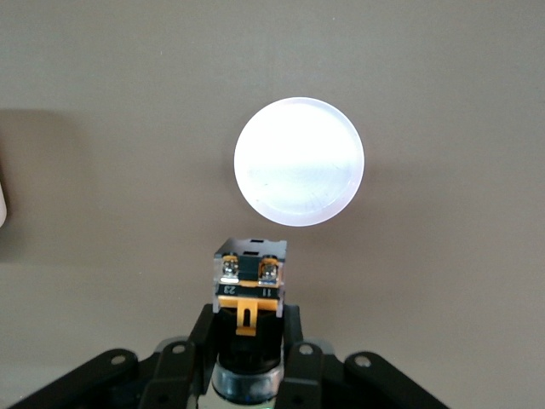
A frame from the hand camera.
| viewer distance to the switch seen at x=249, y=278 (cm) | 13 |
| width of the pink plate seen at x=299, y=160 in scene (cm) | 18 |
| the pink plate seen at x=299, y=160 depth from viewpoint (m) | 0.48 |
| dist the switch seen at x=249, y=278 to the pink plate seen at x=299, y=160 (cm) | 36 |
